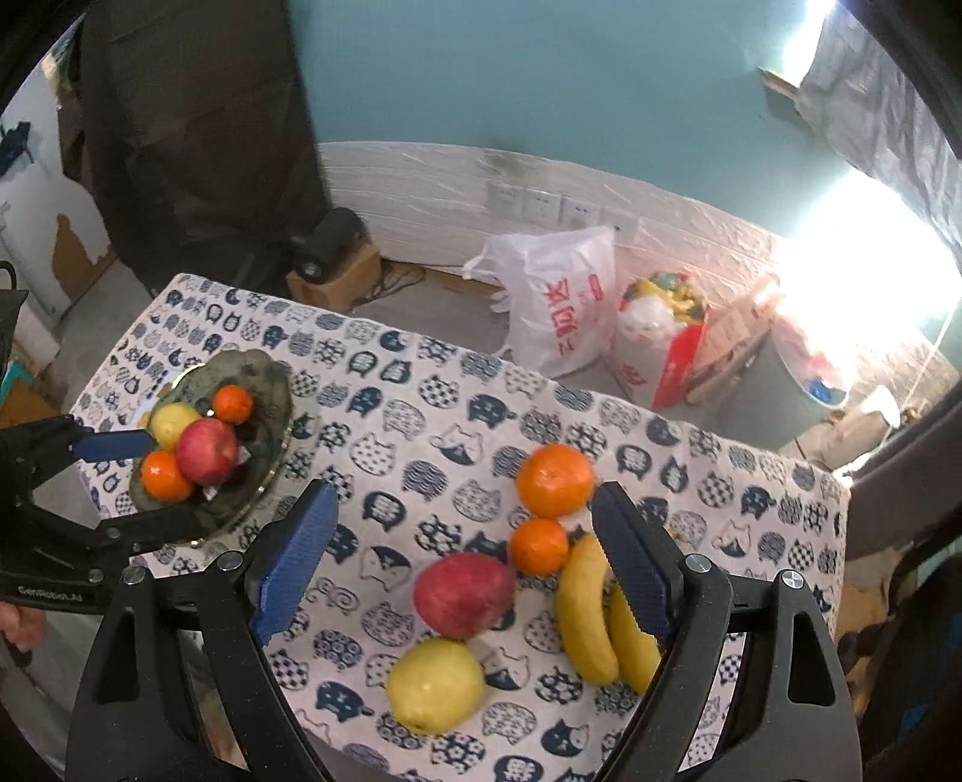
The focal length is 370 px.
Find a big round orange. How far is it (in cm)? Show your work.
Pixel: (556, 479)
Endpoints: (528, 509), (583, 454)
Size in pixels = sqrt((583 - 528)**2 + (509 - 454)**2) = 78 px
Real size ~ 6.4 cm
Distance from the camera = focal length * real size / size in pixels = 370 * 6.4 / 78 = 30.4 cm
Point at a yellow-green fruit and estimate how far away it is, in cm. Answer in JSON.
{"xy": [579, 612], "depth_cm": 24.2}
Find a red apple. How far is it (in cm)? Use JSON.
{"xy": [208, 455], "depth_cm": 29.6}
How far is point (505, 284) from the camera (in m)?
0.746
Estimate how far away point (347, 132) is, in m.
0.747
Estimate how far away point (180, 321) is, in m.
0.489
